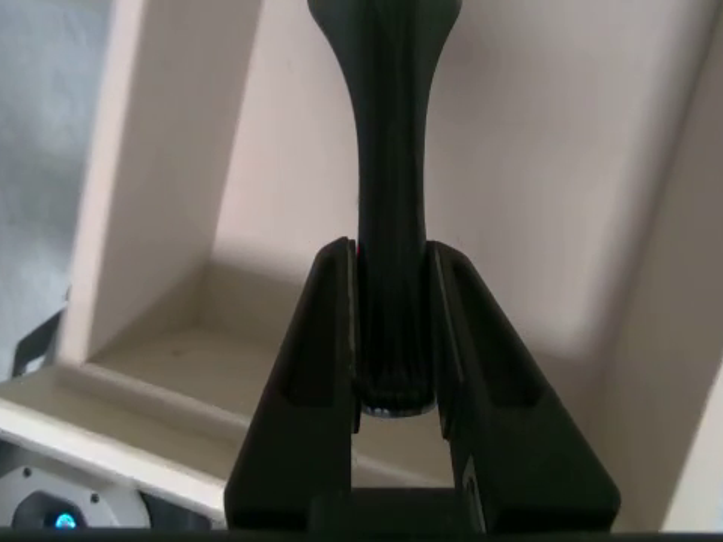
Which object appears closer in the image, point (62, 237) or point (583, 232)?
point (583, 232)

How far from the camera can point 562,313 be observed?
1.221 ft

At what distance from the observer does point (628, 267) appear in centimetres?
35.5

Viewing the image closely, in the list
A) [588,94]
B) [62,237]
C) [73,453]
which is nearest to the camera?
[73,453]

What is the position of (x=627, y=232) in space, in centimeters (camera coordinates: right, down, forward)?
(19.3, -2.8, 35.7)

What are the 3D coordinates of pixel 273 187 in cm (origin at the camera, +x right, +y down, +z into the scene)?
(-7.2, -6.9, 40.1)

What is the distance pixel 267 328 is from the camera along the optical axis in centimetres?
41.4

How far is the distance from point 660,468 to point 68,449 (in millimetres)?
311

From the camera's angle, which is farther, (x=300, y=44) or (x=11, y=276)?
(x=11, y=276)

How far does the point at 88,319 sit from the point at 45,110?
810 mm

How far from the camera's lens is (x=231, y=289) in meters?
0.419

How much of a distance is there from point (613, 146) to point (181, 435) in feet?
1.146

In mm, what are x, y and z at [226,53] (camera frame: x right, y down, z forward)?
(-99, -159, 356)

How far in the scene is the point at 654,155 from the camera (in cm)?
35.1

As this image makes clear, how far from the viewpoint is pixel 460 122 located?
37.2cm

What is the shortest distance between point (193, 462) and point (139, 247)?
14.5cm

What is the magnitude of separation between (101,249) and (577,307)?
328mm

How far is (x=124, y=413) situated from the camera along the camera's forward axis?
284 millimetres

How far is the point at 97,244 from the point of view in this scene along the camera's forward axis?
0.283m

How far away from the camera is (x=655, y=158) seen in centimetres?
35.0

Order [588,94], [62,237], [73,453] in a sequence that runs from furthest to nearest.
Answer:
1. [62,237]
2. [588,94]
3. [73,453]

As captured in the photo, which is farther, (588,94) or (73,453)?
(588,94)

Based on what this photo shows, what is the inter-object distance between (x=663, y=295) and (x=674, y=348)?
41 mm
